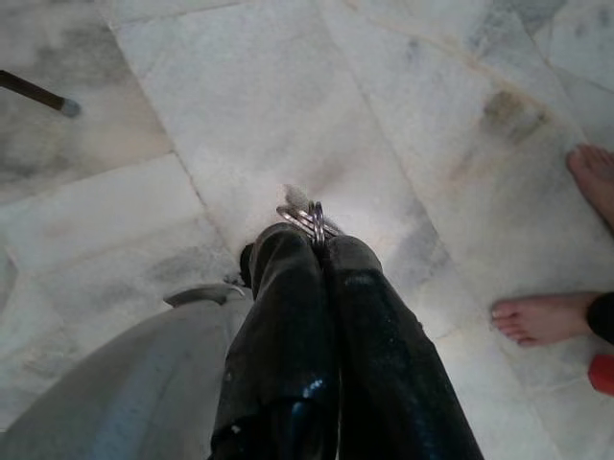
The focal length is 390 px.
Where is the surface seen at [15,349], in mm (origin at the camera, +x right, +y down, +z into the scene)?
(-471, 202, 625)

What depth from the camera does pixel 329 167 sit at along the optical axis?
2.172 ft

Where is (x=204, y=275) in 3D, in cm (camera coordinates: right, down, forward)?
(-16.8, 8.4, 64.1)

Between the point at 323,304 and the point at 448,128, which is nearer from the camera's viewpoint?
the point at 323,304

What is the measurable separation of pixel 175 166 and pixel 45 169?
0.690 ft

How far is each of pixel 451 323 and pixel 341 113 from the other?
41.6 centimetres

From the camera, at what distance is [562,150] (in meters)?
0.699

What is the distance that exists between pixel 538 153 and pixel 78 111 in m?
0.803

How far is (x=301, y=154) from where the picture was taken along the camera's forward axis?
659mm

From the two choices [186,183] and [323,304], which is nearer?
[323,304]

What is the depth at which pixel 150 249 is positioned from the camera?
2.091 feet

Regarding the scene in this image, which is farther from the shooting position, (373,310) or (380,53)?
(380,53)

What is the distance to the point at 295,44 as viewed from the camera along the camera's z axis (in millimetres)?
665

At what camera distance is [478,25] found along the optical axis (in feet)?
2.268

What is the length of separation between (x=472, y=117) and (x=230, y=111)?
425 millimetres

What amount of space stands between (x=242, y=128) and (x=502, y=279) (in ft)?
1.723

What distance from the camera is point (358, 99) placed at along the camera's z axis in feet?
2.196

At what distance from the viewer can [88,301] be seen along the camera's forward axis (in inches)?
24.87

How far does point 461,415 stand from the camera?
0.057m

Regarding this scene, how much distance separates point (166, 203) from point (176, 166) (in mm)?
64

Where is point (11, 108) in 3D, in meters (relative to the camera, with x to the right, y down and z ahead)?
(-0.481, -0.190, 0.630)
